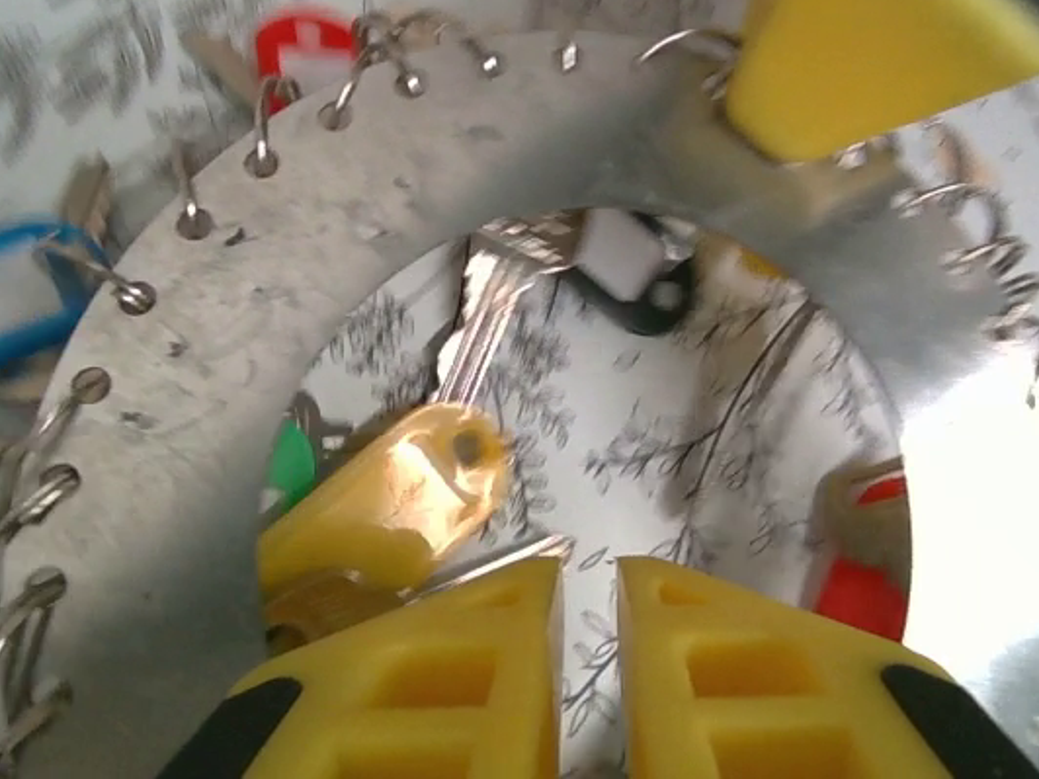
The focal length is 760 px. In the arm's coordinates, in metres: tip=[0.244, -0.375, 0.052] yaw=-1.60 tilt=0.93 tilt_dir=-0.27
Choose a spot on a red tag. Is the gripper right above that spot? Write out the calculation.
Red tag: at (303, 45)
Going straight down, the gripper lands at: (525, 609)
Offset right in the image ≈ -0.048 m
Offset up in the image ≈ 0.104 m
Image right, in the arm's axes = (cos(yaw), sin(yaw)) = (cos(-1.60), sin(-1.60)) = (-0.029, -1.000)
Image up, in the arm's axes = (-sin(yaw), cos(yaw)) = (1.000, -0.029)
Move = offset right × image right + offset up × image up = -0.048 × (-0.029, -1.000) + 0.104 × (1.000, -0.029) = (0.105, 0.045) m
New position = tip + move = (0.244, -0.375) + (0.105, 0.045) = (0.349, -0.330) m
Distance to move = √(0.105² + 0.045²) = 0.114 m
Lined up (within 0.02 m)? 0.114 ≥ 0.02, so no
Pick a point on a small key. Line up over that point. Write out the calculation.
Small key: at (520, 250)
Going straight down, the gripper lands at: (525, 609)
Offset right in the image ≈ -0.004 m
Offset up in the image ≈ 0.063 m
Image right, in the arm's axes = (cos(yaw), sin(yaw)) = (cos(-1.60), sin(-1.60)) = (-0.029, -1.000)
Image up, in the arm's axes = (-sin(yaw), cos(yaw)) = (1.000, -0.029)
Move = offset right × image right + offset up × image up = -0.004 × (-0.029, -1.000) + 0.063 × (1.000, -0.029) = (0.063, 0.002) m
New position = tip + move = (0.244, -0.375) + (0.063, 0.002) = (0.307, -0.373) m
Distance to move = √(0.063² + 0.002²) = 0.063 m
Lined up before the move (within 0.02 m)? 0.063 ≥ 0.02, so no
